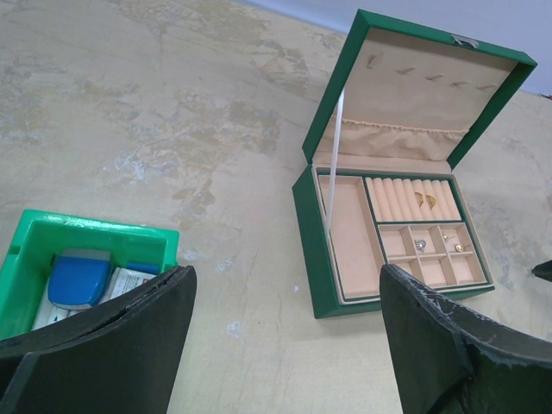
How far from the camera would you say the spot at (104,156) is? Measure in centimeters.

43.0 cm.

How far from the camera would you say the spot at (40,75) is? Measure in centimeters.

45.2 cm.

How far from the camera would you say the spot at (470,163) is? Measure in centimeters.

62.6 cm.

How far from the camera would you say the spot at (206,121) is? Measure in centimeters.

49.4 cm.

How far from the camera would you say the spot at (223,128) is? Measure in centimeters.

49.7 cm.

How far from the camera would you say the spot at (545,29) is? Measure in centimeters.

69.4 cm.

